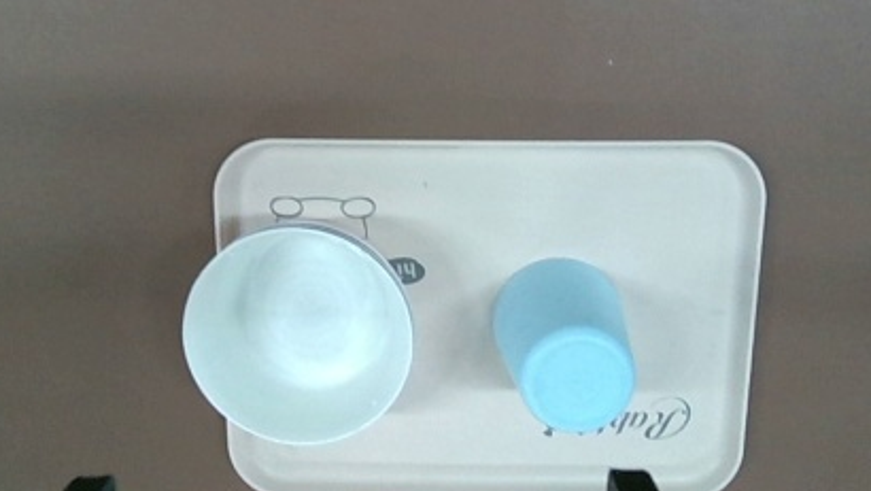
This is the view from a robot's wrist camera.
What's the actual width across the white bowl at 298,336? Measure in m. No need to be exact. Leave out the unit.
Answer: 0.12
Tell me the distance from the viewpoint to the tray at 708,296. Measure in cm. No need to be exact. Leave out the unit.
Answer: 47
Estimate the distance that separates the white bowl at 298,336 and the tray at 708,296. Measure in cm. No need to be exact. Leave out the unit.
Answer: 24
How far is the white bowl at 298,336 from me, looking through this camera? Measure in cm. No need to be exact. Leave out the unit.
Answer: 47
